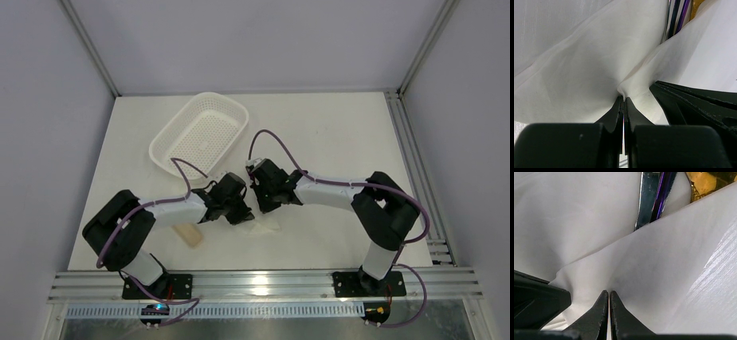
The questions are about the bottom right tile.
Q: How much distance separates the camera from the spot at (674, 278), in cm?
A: 14.1 cm
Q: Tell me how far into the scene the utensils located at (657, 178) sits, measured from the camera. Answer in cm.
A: 12.4 cm
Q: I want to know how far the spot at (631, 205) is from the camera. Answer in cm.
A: 13.2 cm
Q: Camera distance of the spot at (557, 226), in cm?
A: 14.4 cm
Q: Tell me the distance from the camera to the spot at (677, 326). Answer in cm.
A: 15.5 cm
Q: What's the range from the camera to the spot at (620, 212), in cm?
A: 13.4 cm
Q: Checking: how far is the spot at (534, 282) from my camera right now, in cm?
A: 12.4 cm
